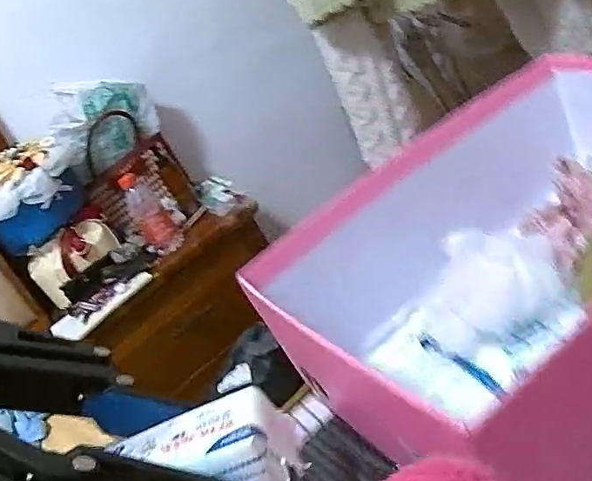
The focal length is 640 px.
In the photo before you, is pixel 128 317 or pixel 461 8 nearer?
pixel 128 317

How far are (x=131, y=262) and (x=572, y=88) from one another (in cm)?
99.2

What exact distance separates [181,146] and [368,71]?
62.9 centimetres

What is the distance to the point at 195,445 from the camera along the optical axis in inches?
8.10

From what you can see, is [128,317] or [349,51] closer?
[349,51]

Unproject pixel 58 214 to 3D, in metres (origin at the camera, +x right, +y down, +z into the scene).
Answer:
(-0.482, -0.073, 1.266)

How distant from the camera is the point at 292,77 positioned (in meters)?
1.672

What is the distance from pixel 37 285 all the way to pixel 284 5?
35.54 inches

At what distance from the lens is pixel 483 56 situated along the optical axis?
1.477 meters

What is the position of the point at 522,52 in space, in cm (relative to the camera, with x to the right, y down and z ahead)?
(48.1, -44.3, 136.2)

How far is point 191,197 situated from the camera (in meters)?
1.337

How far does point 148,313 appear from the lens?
4.029 ft

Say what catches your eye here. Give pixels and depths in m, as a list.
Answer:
- wipe pack (218, 445): 0.202 m

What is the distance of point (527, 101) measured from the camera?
1.469ft

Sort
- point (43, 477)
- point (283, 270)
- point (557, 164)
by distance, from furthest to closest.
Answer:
point (557, 164), point (283, 270), point (43, 477)

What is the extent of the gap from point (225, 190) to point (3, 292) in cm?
51.7

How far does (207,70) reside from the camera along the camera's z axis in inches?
61.95

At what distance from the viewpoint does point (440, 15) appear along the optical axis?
1.478m
